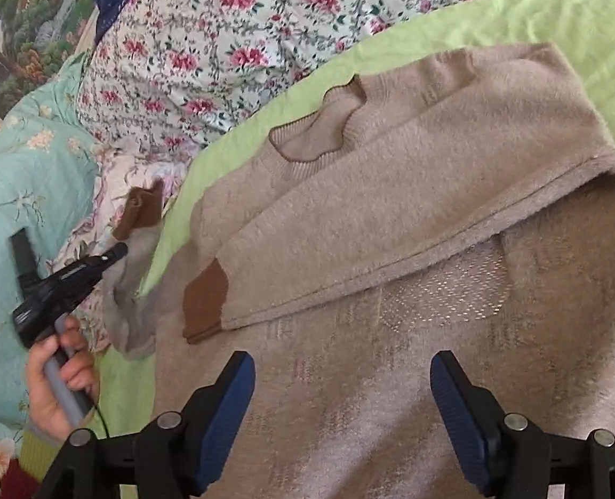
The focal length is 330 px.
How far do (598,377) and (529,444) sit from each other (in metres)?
0.067

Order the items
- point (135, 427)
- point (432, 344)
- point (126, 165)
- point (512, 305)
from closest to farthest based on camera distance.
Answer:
1. point (512, 305)
2. point (432, 344)
3. point (135, 427)
4. point (126, 165)

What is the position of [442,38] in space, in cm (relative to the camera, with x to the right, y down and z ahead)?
(14.5, -24.3, 29.5)

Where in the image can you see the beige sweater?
(451, 347)

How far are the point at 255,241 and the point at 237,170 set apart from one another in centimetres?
13.9

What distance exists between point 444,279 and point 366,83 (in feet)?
0.748

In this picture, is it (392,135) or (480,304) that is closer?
(480,304)

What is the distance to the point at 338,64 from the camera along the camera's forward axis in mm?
401

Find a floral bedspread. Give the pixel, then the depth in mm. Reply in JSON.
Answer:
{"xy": [264, 0], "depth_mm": 360}

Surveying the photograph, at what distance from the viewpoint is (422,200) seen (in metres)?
0.215

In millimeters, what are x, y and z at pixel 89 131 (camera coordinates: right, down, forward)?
(-522, -284, 622)

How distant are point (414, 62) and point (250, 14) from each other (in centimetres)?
25.4

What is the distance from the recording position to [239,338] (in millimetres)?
263

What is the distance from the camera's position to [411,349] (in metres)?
0.165

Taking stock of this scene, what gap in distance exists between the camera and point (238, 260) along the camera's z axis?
0.323 metres

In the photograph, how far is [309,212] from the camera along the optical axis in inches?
11.06

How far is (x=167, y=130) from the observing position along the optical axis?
1.973 ft

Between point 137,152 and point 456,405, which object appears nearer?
point 456,405

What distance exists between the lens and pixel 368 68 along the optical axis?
35.3 centimetres
